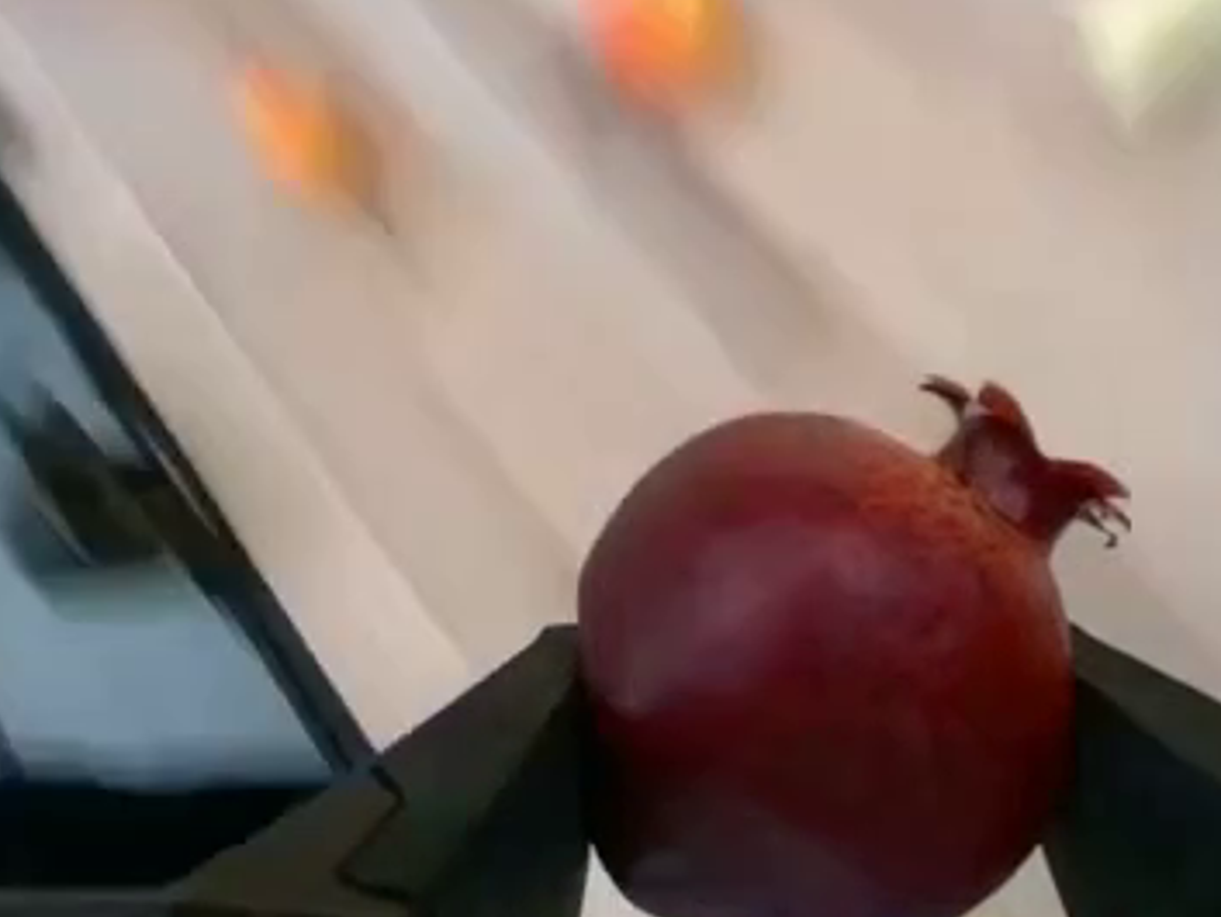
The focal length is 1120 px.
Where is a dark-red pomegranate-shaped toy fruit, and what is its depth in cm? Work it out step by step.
Location: (828, 679)
Edges: (579, 597), (1072, 710)
Size in the image = √((1072 - 579)² + (710 - 597)²) = 506 px
Real size ≈ 4.1 cm
Depth = focal length × real size / size in the image = 1120 × 4.1 / 506 = 9.1 cm
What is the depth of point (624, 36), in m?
0.243
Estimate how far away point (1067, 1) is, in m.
0.196
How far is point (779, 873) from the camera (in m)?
0.087
